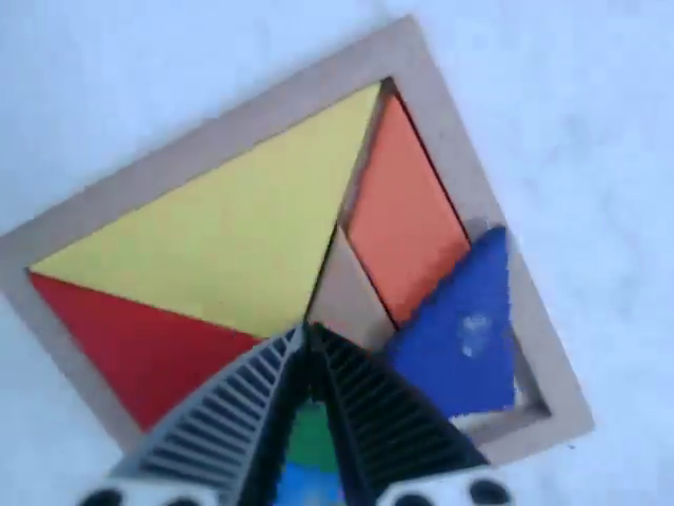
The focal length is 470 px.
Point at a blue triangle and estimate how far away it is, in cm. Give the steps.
Pixel: (453, 350)
Edges: (404, 326), (509, 320)
Size in the image = sqrt((509 - 404)^2 + (326 - 320)^2) = 105 px
Real size: about 2.5 cm
Distance = focal length * real size / size in the image = 470 * 2.5 / 105 = 11.2 cm
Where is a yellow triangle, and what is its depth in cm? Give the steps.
Pixel: (225, 250)
Edges: (203, 175), (285, 329)
Size in the image = sqrt((285 - 203)^2 + (329 - 175)^2) = 174 px
Real size: about 4.3 cm
Distance = focal length * real size / size in the image = 470 * 4.3 / 174 = 11.6 cm
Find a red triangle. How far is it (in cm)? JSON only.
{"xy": [153, 353], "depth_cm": 12.4}
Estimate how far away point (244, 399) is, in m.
0.095
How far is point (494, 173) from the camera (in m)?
0.119
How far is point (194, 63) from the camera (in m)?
0.113
